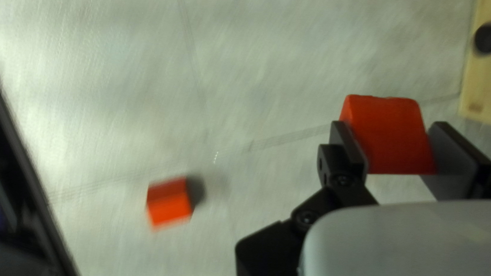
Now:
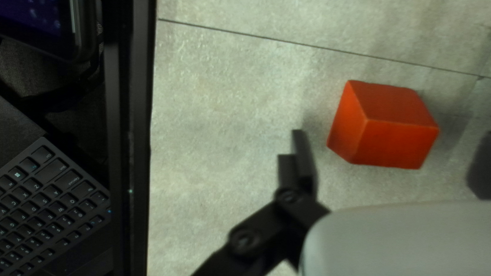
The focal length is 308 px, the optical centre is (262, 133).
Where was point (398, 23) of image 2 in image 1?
[154, 153]
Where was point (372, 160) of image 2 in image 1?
[163, 220]
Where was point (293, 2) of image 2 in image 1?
[101, 168]
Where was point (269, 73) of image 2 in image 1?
[109, 198]
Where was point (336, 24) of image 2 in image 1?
[126, 167]
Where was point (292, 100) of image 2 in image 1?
[128, 204]
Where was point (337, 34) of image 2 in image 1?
[129, 170]
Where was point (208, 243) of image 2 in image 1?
out of view
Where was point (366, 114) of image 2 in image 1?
[147, 202]
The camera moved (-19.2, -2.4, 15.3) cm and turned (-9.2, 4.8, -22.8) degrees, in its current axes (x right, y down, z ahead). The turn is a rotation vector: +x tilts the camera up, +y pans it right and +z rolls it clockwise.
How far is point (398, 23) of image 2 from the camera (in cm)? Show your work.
Same point in image 1: (154, 153)
Lens distortion: small
Corrected for the turn = (154, 153) rotated by (9.2, -4.8, 22.8) degrees = (134, 54)
Disparity in x = 134 - 398 = -264 px
Pixels from centre = 134 - 262 = -128 px
Depth = (focal length * move right - pixels from centre * move ahead) / disparity = (308 * (-19.2) - (-128) * 15.3) / (-264) = (-5913.6 - (-1958.4)) / (-264) = -3955.2 / (-264) = 15.0 cm
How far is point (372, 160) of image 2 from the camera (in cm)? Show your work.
Same point in image 1: (163, 220)
Lens distortion: small
Corrected for the turn = (163, 220) rotated by (9.2, -4.8, 22.8) degrees = (120, 122)
Disparity in x = 120 - 372 = -252 px
Pixels from centre = 120 - 262 = -142 px
Depth = (focal length * move right - pixels from centre * move ahead) / disparity = (308 * (-19.2) - (-142) * 15.3) / (-252) = (-5913.6 - (-2172.6)) / (-252) = -3741 / (-252) = 14.8 cm
